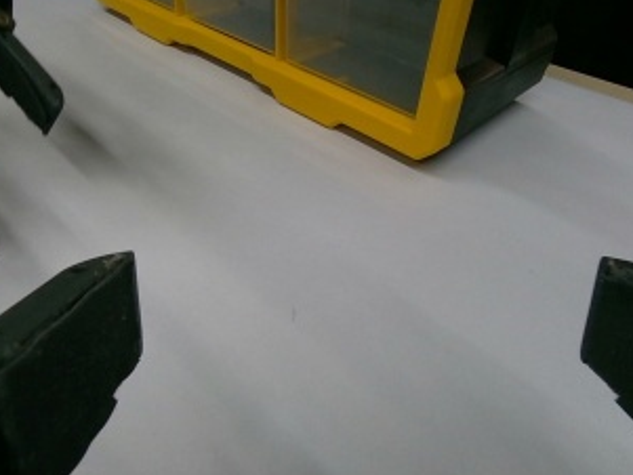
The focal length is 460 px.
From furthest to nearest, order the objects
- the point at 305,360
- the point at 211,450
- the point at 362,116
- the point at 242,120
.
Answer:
the point at 242,120 > the point at 362,116 > the point at 305,360 > the point at 211,450

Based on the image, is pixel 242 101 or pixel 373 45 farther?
pixel 242 101

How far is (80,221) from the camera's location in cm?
22.5

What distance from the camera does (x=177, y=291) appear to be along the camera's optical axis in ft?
0.64

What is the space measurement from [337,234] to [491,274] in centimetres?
7.5

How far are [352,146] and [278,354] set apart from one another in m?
0.16

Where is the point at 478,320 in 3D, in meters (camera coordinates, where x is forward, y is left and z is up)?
(0.192, -0.068, -0.035)

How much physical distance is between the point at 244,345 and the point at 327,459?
5.2 cm

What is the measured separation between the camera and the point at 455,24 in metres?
0.21

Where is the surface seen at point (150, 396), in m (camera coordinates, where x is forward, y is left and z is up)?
(0.160, 0.058, -0.056)

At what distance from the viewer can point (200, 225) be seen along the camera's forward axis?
0.744 ft

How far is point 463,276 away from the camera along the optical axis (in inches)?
8.27

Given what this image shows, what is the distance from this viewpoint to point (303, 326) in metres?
0.19

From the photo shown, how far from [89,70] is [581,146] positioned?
36.1 centimetres

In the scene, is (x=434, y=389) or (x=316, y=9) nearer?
(x=434, y=389)

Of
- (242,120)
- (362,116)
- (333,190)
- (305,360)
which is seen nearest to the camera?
(305,360)

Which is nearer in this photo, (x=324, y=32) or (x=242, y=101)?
(x=324, y=32)

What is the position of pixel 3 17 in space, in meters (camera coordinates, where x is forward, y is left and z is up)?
(0.201, 0.140, 0.098)

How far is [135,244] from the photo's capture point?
8.45 inches

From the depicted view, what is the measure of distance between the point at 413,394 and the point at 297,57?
231 mm

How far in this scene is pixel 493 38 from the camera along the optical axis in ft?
0.83

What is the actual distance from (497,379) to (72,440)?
0.15 metres

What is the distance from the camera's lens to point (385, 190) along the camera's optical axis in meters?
0.26
